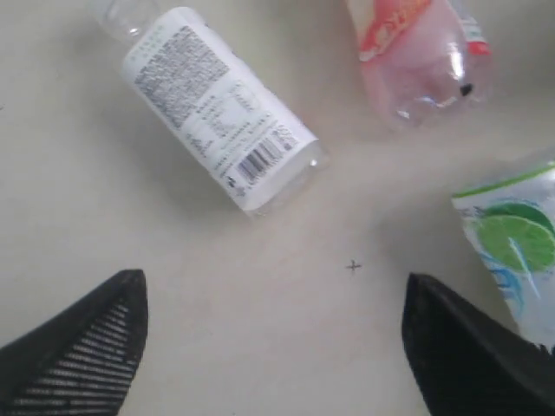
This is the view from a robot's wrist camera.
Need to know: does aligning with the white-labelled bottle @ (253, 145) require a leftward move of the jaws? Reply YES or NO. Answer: YES
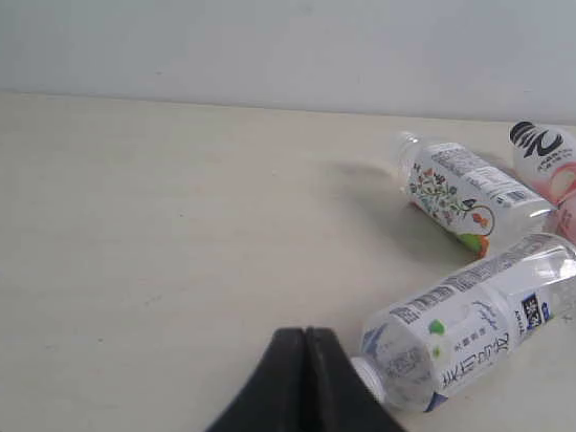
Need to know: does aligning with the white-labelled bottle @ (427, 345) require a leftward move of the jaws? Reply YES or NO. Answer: NO
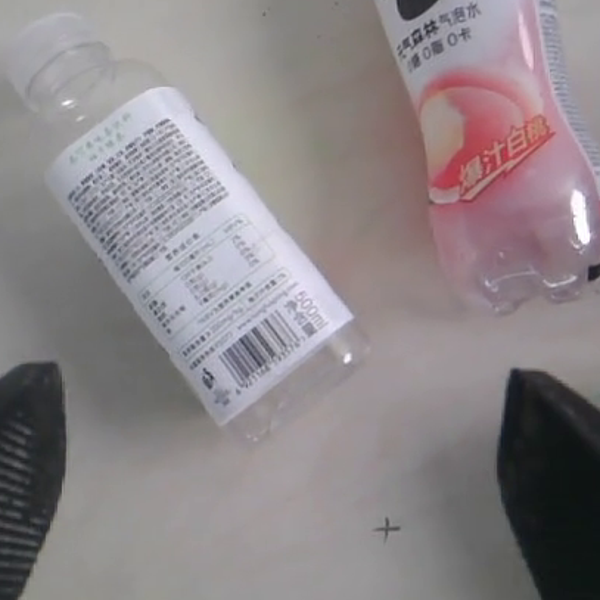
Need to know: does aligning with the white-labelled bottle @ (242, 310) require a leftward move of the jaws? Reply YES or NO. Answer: YES
